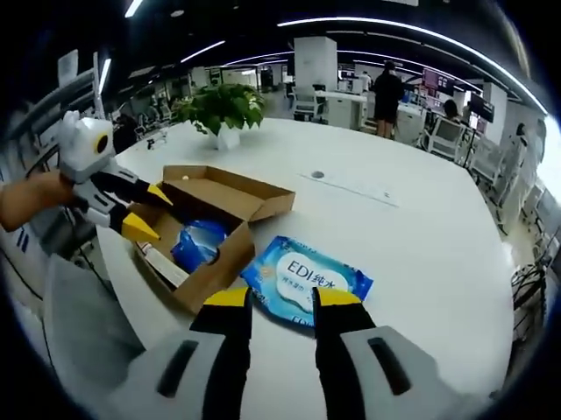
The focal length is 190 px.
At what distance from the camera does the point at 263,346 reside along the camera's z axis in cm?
20.2

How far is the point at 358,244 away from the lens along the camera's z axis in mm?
332

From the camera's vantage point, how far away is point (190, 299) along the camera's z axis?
0.203 m

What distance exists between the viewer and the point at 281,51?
4.327 m

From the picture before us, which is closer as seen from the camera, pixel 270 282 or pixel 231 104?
pixel 270 282

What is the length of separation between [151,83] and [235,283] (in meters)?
7.055

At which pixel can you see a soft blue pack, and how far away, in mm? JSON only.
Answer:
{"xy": [198, 241], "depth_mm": 288}

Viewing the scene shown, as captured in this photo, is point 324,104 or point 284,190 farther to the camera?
point 324,104

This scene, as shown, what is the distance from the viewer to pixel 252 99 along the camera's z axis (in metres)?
0.656

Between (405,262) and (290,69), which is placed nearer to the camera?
(405,262)

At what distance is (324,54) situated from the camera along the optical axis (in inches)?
148.71

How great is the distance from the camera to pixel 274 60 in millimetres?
4639

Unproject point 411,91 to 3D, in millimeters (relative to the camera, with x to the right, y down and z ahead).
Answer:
(3729, -3308, 3502)

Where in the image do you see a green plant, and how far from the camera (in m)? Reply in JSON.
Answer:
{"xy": [221, 107], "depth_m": 0.605}

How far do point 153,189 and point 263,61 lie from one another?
664.2cm

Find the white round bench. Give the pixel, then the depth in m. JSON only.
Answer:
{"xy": [421, 227], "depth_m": 0.346}

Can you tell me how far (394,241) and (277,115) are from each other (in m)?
4.580

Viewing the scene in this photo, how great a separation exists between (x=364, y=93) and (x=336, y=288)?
18.416ft

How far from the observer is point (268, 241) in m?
0.355

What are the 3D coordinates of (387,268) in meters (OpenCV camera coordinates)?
(0.192, 0.112, 0.283)
